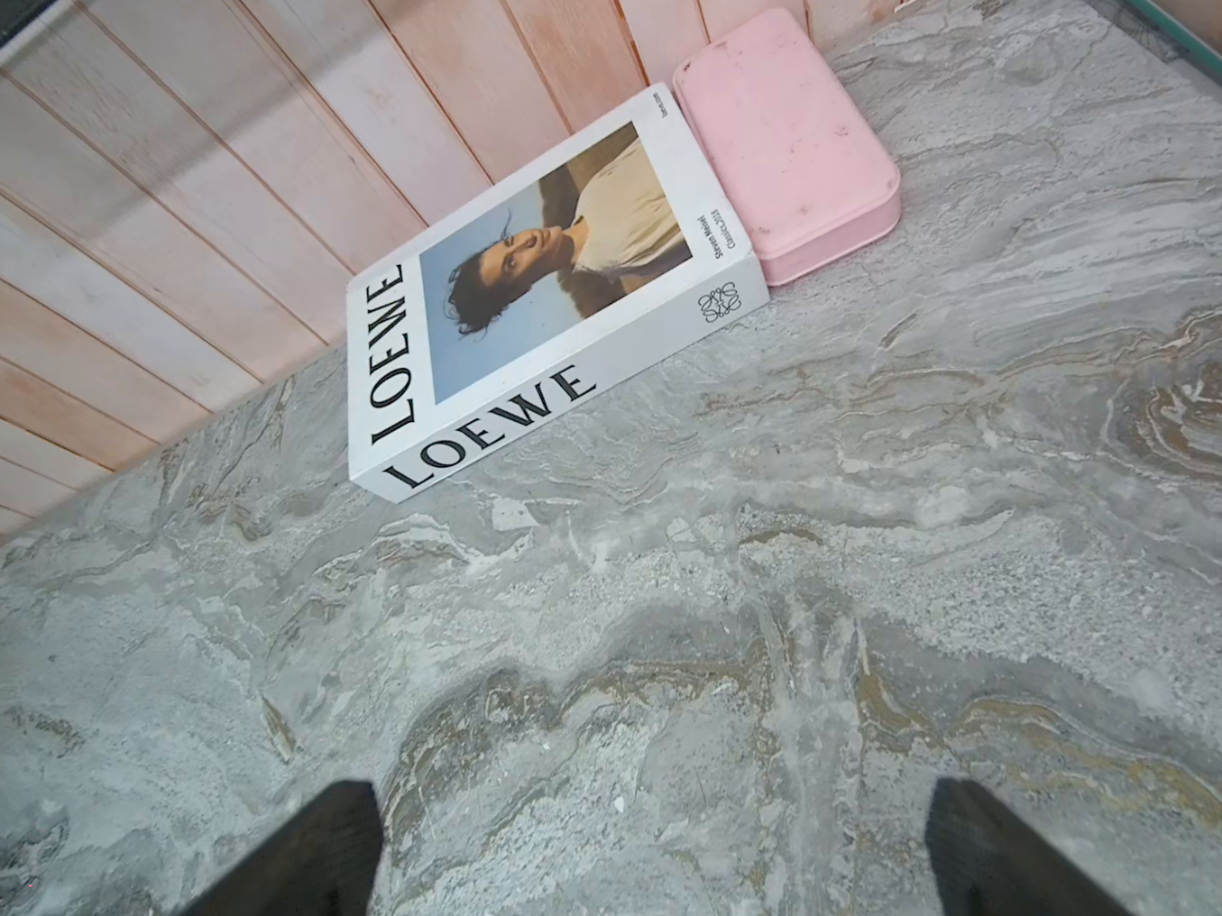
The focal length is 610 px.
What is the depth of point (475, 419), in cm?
36.1
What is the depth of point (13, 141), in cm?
39.1
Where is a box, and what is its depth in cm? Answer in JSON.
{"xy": [593, 265], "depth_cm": 36.5}
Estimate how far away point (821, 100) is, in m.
0.363
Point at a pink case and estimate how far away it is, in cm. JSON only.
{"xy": [797, 156], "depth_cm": 35.0}
